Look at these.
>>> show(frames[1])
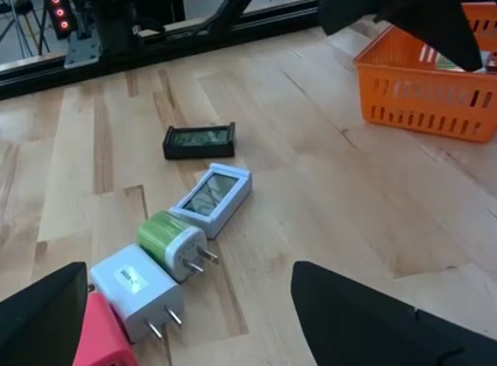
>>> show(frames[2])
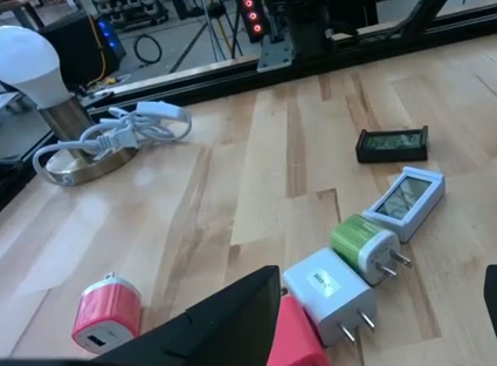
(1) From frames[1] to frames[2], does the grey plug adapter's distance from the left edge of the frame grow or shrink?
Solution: grow
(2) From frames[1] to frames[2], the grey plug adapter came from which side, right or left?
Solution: left
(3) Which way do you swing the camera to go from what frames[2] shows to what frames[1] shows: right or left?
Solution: right
